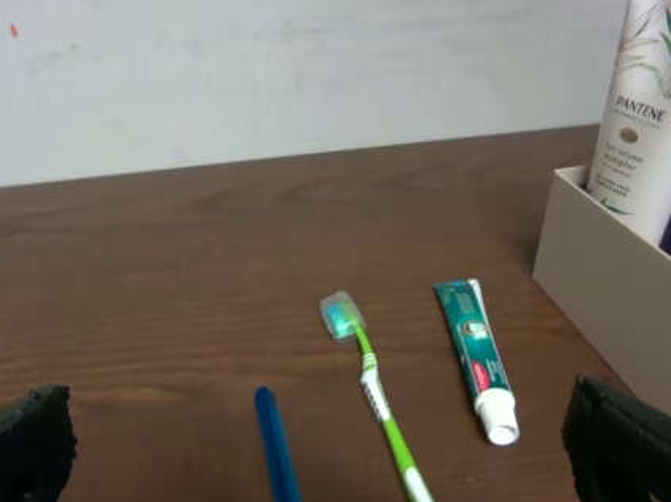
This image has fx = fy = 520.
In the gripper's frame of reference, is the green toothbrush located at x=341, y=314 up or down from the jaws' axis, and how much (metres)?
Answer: Down by 0.143 metres.
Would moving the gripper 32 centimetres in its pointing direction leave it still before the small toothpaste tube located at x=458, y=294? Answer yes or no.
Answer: No.
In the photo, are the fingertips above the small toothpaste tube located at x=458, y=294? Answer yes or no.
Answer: No.
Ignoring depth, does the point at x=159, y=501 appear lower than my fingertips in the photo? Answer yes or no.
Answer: Yes.
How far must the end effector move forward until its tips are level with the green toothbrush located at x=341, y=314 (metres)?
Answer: 0.228 metres.
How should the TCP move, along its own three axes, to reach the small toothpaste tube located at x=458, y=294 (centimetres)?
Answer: Right by 10.5 centimetres / down by 13.3 centimetres / forward by 23.8 centimetres.
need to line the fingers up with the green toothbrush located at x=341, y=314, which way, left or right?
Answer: Right.
